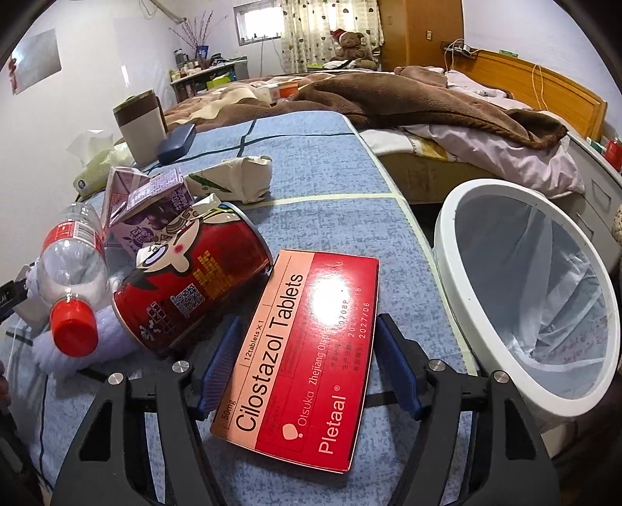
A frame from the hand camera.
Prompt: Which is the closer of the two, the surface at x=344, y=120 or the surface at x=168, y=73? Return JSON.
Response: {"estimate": "surface at x=344, y=120"}

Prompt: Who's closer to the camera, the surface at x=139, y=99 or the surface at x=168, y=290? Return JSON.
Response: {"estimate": "surface at x=168, y=290"}

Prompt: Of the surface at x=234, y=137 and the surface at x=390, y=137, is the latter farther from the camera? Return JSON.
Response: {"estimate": true}

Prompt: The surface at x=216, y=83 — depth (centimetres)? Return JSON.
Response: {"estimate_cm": 169.2}

